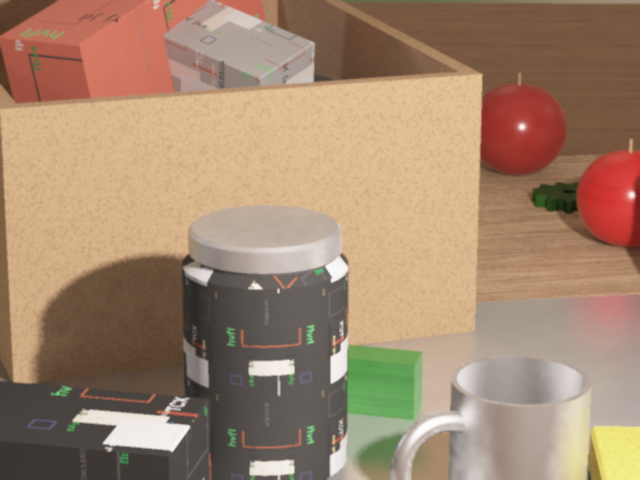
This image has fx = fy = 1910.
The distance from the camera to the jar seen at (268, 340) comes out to 97 centimetres.
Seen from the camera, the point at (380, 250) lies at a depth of 120 centimetres.
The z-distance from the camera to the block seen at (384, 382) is 109 centimetres.
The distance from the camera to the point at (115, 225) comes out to 114 centimetres.
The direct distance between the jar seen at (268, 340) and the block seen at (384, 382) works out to 14 centimetres.
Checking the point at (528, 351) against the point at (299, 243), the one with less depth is the point at (299, 243).
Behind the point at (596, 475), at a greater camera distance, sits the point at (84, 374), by 18 centimetres.
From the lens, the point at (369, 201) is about 119 centimetres away.
